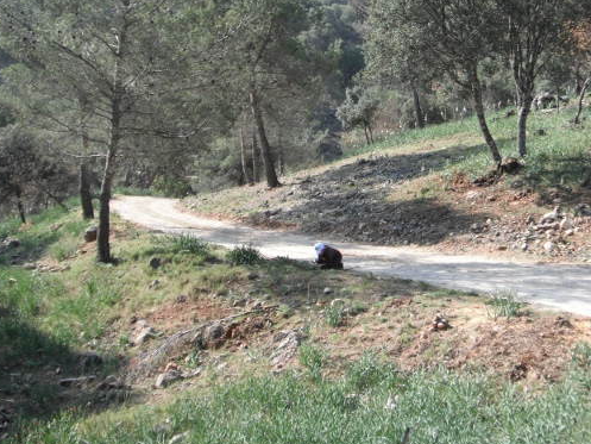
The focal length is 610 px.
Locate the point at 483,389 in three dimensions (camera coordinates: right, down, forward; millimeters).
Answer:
(1663, 1476, 5365)

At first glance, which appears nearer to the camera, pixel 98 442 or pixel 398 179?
pixel 98 442

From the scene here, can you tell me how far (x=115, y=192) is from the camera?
34425mm

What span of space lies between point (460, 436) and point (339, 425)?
39.0 inches

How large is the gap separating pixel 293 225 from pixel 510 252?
25.3 ft

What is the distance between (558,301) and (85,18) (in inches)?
418

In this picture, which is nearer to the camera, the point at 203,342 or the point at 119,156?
the point at 203,342

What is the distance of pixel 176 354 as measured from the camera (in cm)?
914

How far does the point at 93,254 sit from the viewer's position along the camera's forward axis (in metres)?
15.0

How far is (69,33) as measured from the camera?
1226 cm

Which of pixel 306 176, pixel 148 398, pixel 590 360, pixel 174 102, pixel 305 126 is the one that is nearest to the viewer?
pixel 590 360

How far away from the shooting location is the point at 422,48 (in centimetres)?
1524

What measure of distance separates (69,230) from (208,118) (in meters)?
7.30

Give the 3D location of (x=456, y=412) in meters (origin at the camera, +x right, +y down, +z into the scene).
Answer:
(1.28, 1.51, 4.86)

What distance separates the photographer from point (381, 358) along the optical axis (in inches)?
271

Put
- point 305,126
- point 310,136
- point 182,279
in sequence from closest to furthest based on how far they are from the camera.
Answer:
point 182,279 → point 305,126 → point 310,136

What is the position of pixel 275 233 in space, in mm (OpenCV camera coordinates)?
(-572, 330, 17671)

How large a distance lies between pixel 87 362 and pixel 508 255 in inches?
313

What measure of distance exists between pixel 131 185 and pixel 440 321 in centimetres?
4071

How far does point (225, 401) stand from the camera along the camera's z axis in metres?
6.44

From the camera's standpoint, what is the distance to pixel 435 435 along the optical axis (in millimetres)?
4433

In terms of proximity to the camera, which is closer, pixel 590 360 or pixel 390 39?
pixel 590 360

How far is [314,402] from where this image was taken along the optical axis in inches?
229
